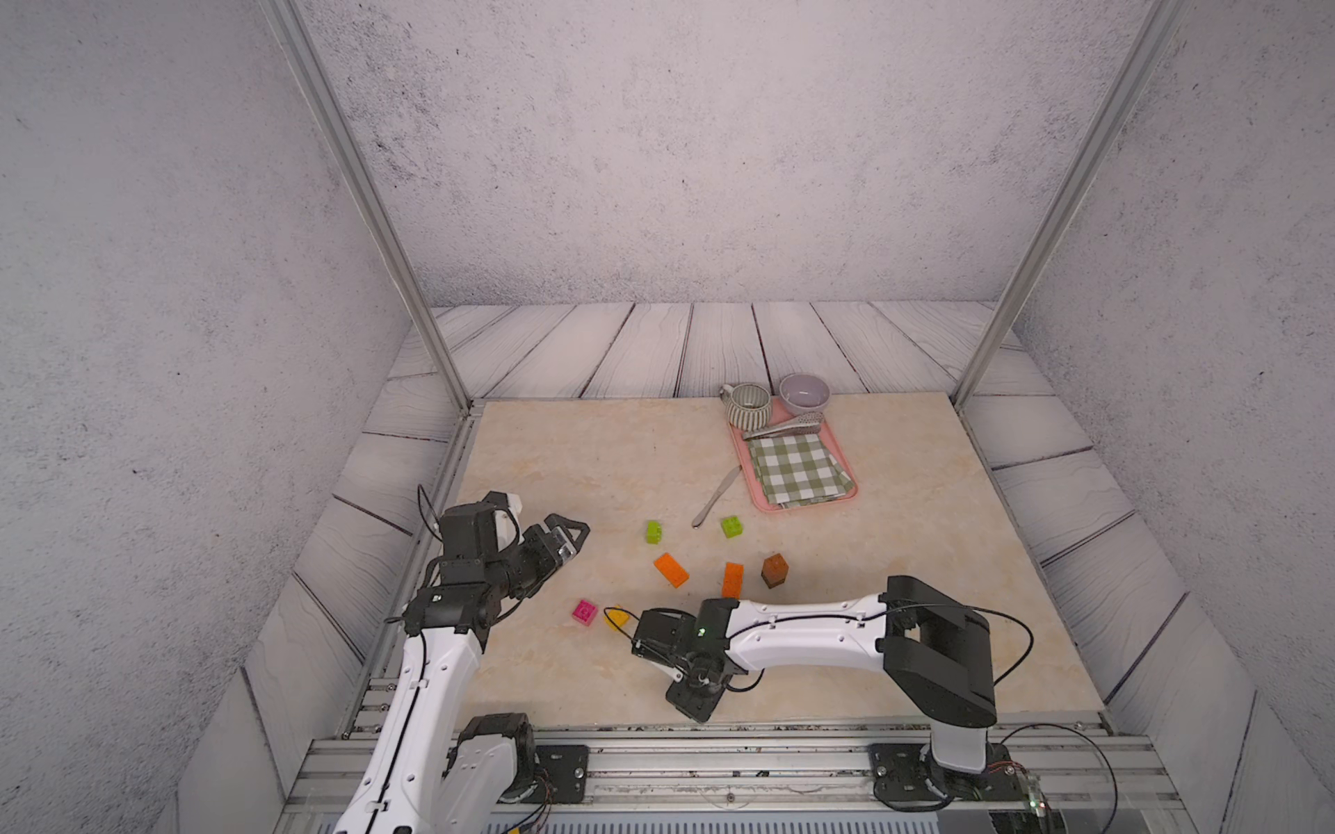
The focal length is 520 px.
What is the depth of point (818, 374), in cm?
122.3
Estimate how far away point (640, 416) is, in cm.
121.2
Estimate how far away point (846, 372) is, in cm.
122.5
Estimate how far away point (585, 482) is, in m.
1.09
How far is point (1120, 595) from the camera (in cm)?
82.4
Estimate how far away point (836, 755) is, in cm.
76.8
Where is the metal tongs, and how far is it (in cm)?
(806, 424), 112.8 cm
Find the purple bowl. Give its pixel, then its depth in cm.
(806, 394), 120.4 cm
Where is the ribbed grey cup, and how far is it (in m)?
(749, 406), 1.129 m
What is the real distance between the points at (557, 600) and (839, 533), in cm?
53.7
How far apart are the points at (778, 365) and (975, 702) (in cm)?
85.5
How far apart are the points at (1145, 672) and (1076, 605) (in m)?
0.14
